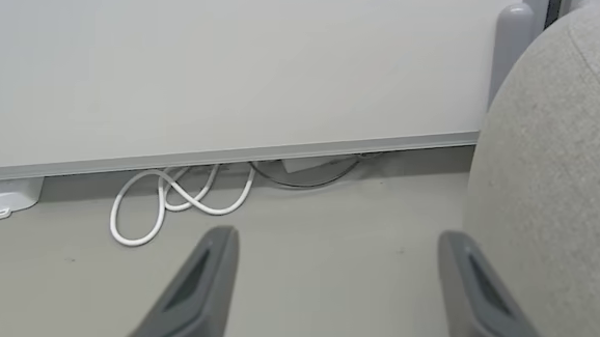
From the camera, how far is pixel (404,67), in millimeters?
The depth is 610 millimeters.
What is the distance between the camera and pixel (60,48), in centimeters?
It's roughly 62.2 centimeters from the lens.
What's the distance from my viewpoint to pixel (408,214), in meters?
Maybe 0.662 meters.
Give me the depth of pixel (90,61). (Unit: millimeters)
I'd say 628 millimeters.
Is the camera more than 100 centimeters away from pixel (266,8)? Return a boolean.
False
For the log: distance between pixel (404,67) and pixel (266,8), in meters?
Around 0.171 meters, point to point.
